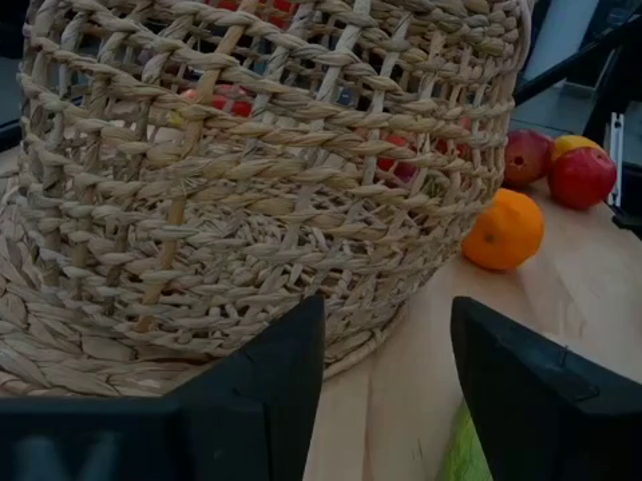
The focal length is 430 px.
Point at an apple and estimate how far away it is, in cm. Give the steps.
Location: (530, 144)
Endpoints: (528, 130), (528, 183)
Apparent size = 183 - 130 = 53 px
Actual size ~ 7.4 cm
Distance = focal length * actual size / apparent size = 430 * 7.4 / 53 = 60.0 cm
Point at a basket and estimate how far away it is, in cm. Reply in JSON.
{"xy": [260, 165], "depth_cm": 17.2}
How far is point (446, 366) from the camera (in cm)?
29.2
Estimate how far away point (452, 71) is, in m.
0.21
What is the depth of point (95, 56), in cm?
16.9
